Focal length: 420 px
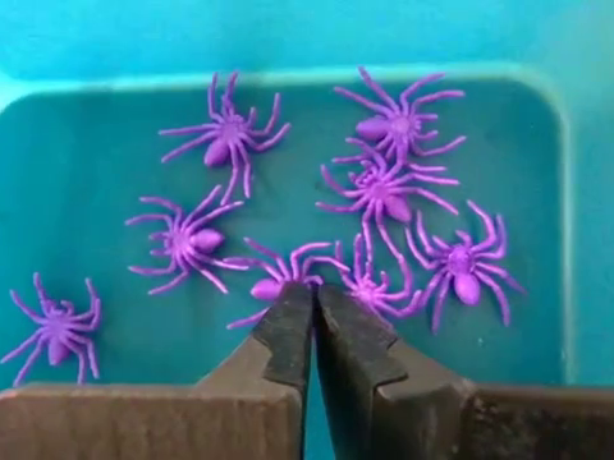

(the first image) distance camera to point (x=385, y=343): 7.3 centimeters
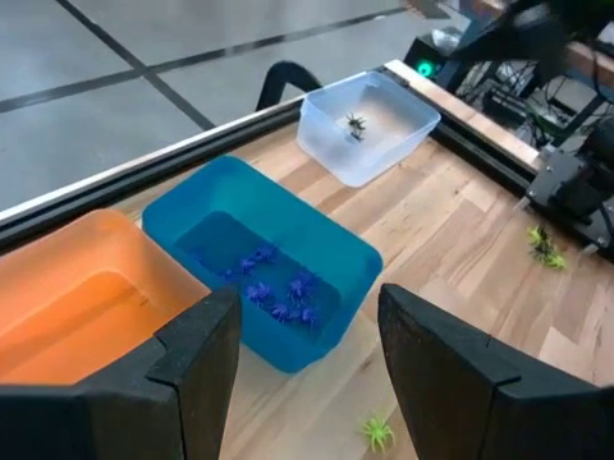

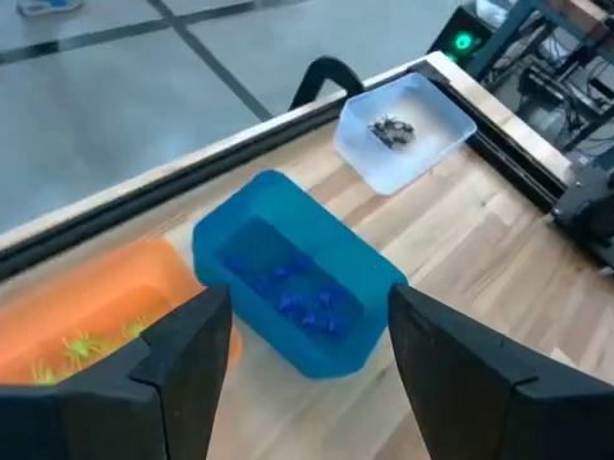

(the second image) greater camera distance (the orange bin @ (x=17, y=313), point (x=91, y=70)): point (x=91, y=70)
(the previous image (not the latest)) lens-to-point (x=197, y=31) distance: 254.2 centimeters
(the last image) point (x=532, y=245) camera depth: 61.7 centimeters
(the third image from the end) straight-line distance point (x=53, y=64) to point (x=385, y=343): 13.3 centimeters
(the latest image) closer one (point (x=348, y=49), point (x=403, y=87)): point (x=403, y=87)
